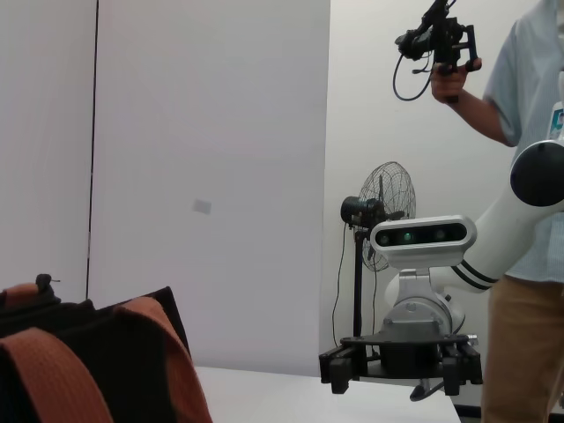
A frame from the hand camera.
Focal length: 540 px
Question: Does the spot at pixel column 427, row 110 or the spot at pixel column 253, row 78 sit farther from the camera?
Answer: spot at pixel column 427, row 110

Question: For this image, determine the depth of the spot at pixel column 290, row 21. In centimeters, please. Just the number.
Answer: 86.5

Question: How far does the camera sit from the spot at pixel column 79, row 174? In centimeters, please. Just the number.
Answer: 86.7

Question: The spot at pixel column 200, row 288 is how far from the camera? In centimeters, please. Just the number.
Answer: 88.3

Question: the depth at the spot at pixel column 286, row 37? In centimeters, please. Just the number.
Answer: 86.6

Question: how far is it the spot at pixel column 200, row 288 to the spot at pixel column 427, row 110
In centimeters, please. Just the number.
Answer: 159.9

